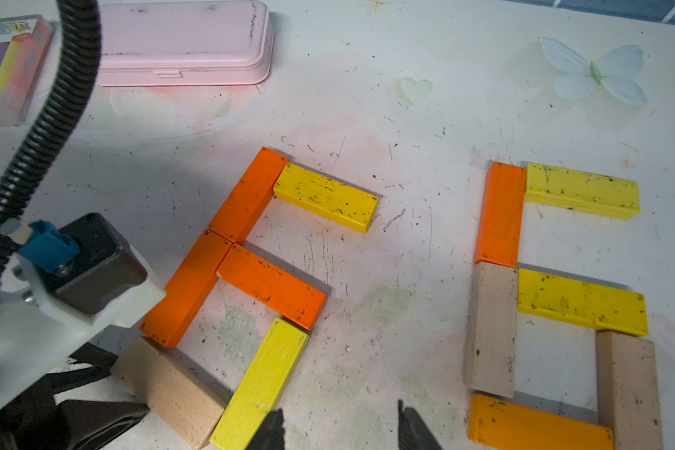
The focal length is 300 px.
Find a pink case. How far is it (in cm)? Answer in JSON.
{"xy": [180, 44], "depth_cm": 31.2}
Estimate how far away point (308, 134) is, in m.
0.308
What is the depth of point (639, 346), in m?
0.212
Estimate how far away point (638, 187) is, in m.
0.270
